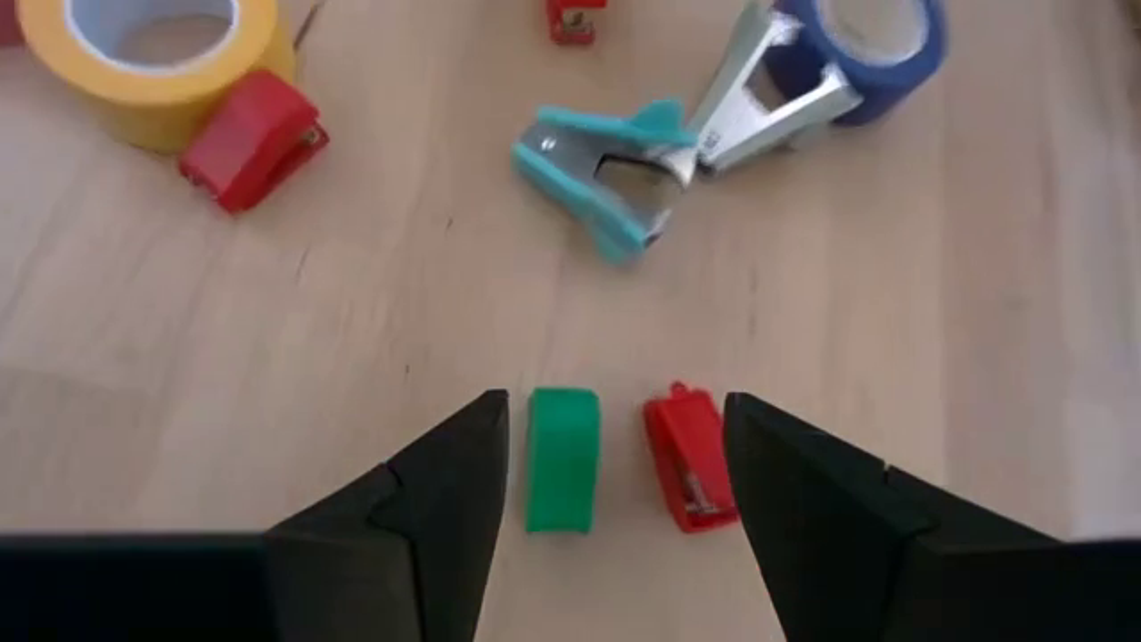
(1) The teal staple remover @ <569, 159> and the small red stapler @ <687, 459>: which of them is farther from the lens?
Options: the small red stapler | the teal staple remover
Solution: the teal staple remover
(2) need width of the small green stapler @ <564, 460>
In inches, please.
Solution: 0.7 in
(3) I need the length of the small green stapler @ <564, 460>.
Options: 0.8 in | 2.8 in | 1.5 in | 0.4 in
Solution: 1.5 in
